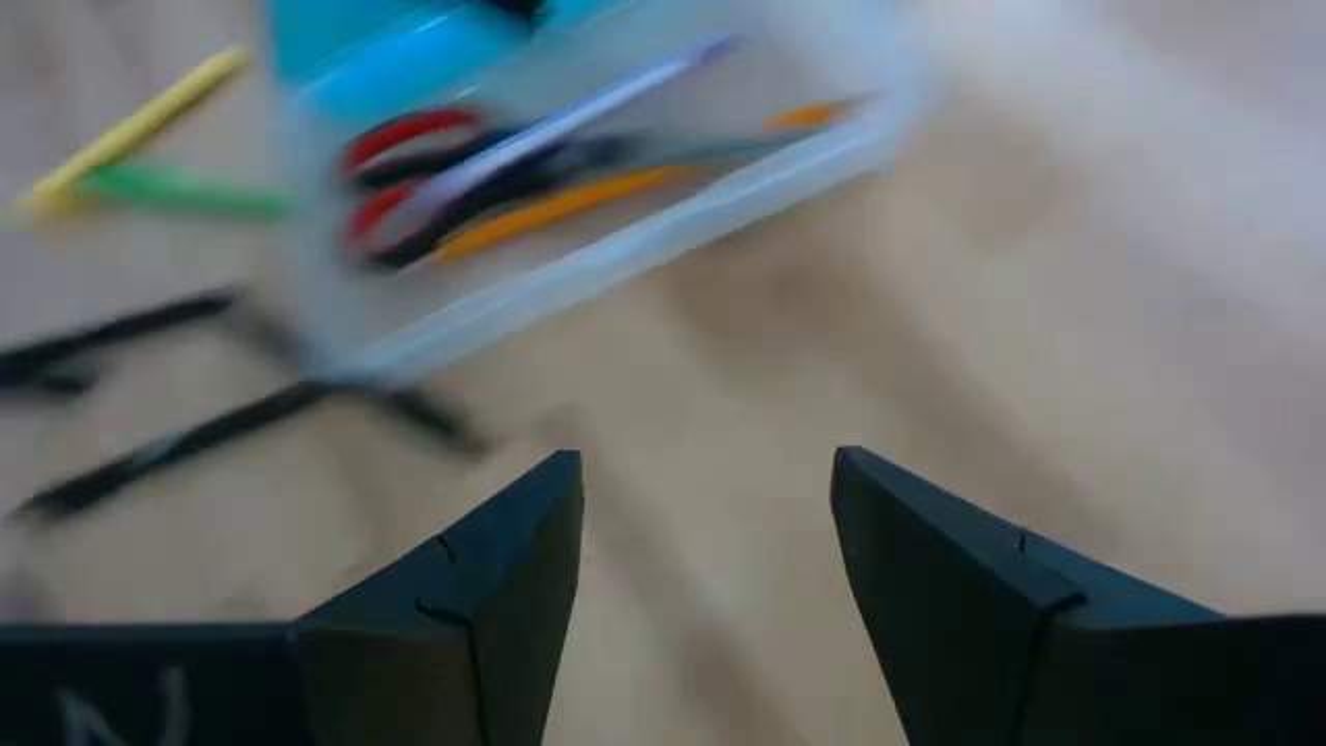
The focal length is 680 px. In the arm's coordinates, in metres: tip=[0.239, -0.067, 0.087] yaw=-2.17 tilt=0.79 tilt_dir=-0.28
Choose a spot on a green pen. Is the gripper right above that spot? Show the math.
Green pen: at (127, 183)
Where the gripper would land: (796, 552)
Offset right in the image ≈ -0.307 m
Offset up in the image ≈ 0.182 m
Image right, in the arm's axes = (cos(yaw), sin(yaw)) = (cos(-2.17), sin(-2.17)) = (-0.564, -0.826)
Image up, in the arm's axes = (-sin(yaw), cos(yaw)) = (0.826, -0.564)
Move = offset right * image right + offset up * image up = -0.307 * (-0.564, -0.826) + 0.182 * (0.826, -0.564) = (0.323, 0.151) m
Target = tip + move = (0.239, -0.067) + (0.323, 0.151) = (0.562, 0.084) m
Distance to move = sqrt(0.323^2 + 0.151^2) = 0.357 m
Lined up (within 0.02 m)? 0.357 >= 0.02, so no
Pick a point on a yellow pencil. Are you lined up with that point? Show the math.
Yellow pencil: at (121, 137)
Where the gripper would land: (796, 552)
Offset right in the image ≈ -0.319 m
Offset up in the image ≈ 0.210 m
Image right, in the arm's axes = (cos(yaw), sin(yaw)) = (cos(-2.17), sin(-2.17)) = (-0.564, -0.826)
Image up, in the arm's axes = (-sin(yaw), cos(yaw)) = (0.826, -0.564)
Move = offset right * image right + offset up * image up = -0.319 * (-0.564, -0.826) + 0.210 * (0.826, -0.564) = (0.353, 0.145) m
Target = tip + move = (0.239, -0.067) + (0.353, 0.145) = (0.592, 0.078) m
Distance to move = sqrt(0.353^2 + 0.145^2) = 0.382 m
Lined up (within 0.02 m)? 0.382 >= 0.02, so no
